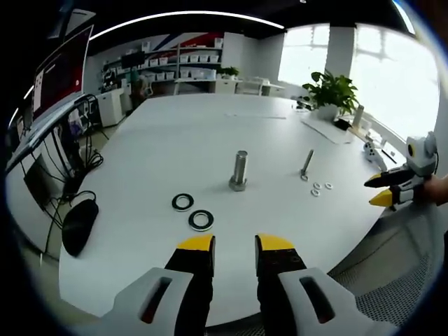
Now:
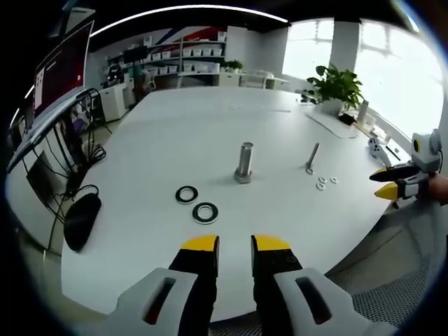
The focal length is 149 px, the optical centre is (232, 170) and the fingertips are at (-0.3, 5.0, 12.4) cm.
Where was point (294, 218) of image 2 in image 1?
[289, 224]
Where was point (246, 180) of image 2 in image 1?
[241, 188]
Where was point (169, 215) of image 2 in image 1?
[165, 222]
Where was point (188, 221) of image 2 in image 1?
[184, 228]
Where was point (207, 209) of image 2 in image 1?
[203, 217]
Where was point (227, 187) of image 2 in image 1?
[222, 195]
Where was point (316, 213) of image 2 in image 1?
[310, 218]
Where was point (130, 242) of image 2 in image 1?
[127, 247]
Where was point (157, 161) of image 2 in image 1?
[153, 168]
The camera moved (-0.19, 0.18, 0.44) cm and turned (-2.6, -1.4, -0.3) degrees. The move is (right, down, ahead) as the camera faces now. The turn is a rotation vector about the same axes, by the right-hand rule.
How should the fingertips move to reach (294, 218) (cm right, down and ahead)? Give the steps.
Match in image 1: (289, 224)
Lens distortion: small
Corrected for the turn = (289, 224) rotated by (2.6, 1.4, 0.3) degrees = (292, 217)
Shift in x = 292 - 294 = -2 px, too small to triangulate
Depth by eye ≈ 20.4 cm
Right of the camera ≈ 9.3 cm
Down from the camera ≈ 7.3 cm
Offset = (right, down, depth) - fingertips = (9.3, 7.3, 20.4) - (-0.3, 5.0, 12.4) = (9.6, 2.3, 8.0) cm
Between the fingers? no
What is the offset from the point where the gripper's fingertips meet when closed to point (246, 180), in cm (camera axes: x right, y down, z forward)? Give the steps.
Match in image 1: (241, 188)
Lens distortion: small
Corrected for the turn = (241, 188) rotated by (2.6, 1.4, 0.3) degrees = (245, 181)
Shift in x = 245 - 246 = -1 px, too small to triangulate
Depth by eye ≈ 25.0 cm
Right of the camera = (x - centre x) · depth / focal length = (246 - 232) · 25.0 / 149 = 2.3 cm
Down from the camera = (y - centre y) · depth / focal length = (180 - 170) · 25.0 / 149 = 1.7 cm
Offset = (right, down, depth) - fingertips = (2.3, 1.7, 25.0) - (-0.3, 5.0, 12.4) = (2.6, -3.3, 12.6) cm
Between the fingers? no
